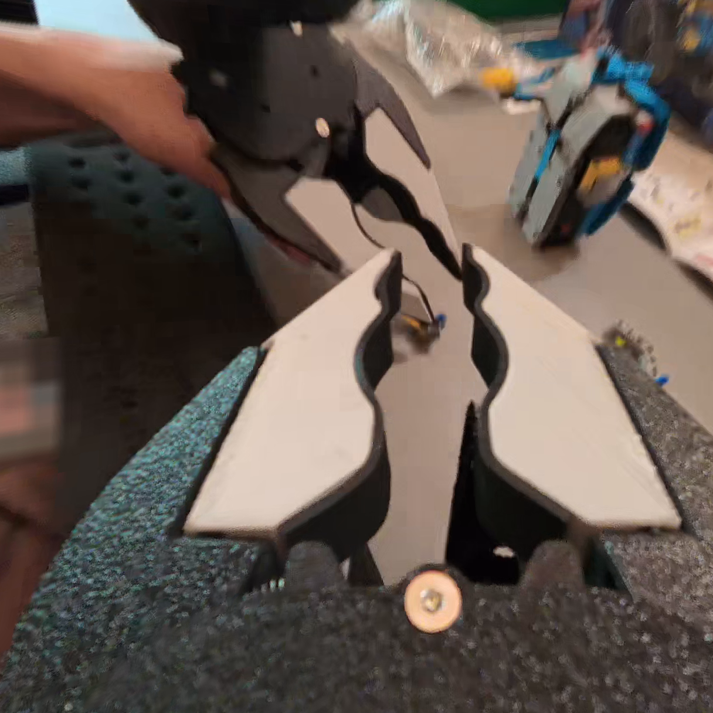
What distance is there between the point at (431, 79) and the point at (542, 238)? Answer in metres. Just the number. 0.196
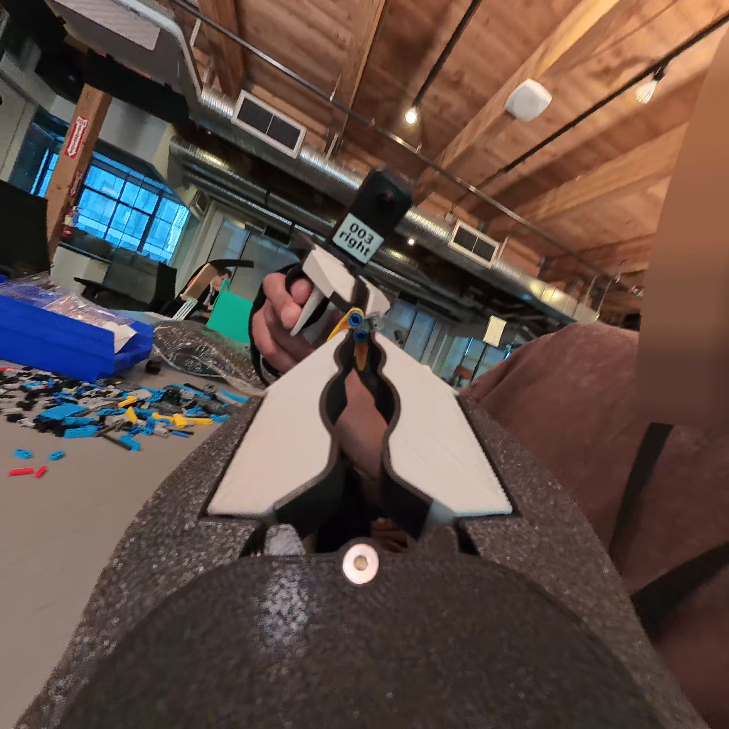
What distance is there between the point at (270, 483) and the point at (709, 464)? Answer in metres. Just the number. 0.305
